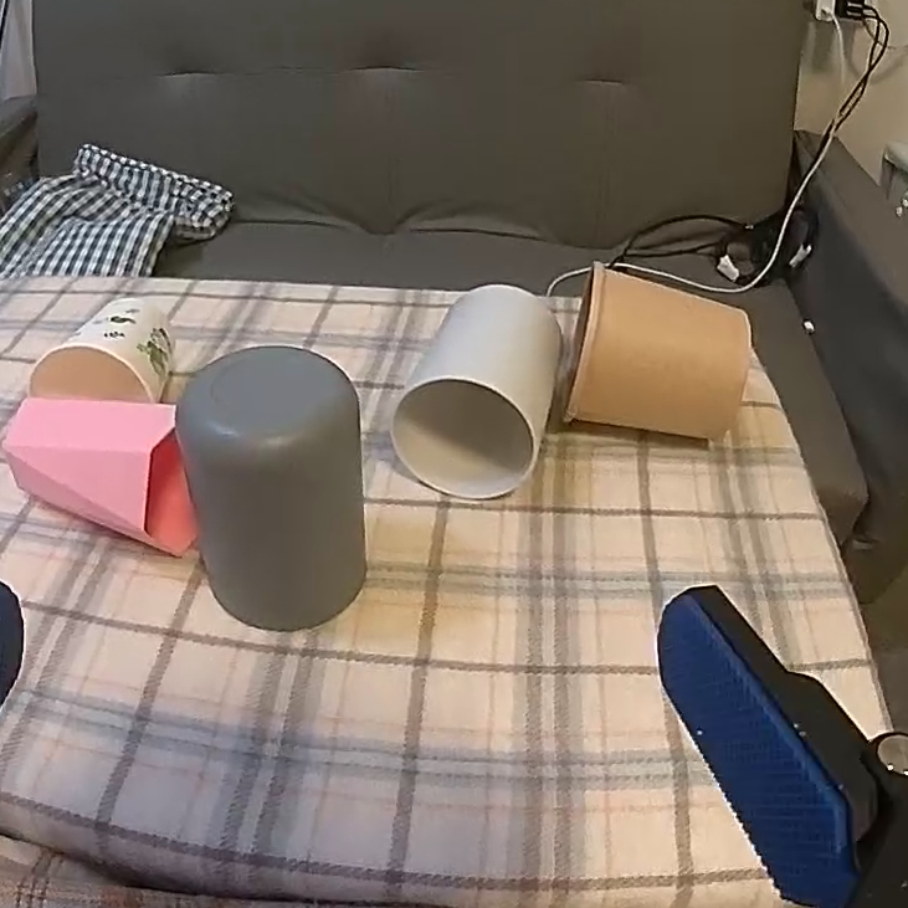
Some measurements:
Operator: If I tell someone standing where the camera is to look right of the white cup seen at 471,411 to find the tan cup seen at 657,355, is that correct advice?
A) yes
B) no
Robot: A
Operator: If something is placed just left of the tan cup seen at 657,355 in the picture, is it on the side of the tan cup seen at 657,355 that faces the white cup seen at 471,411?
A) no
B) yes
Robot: B
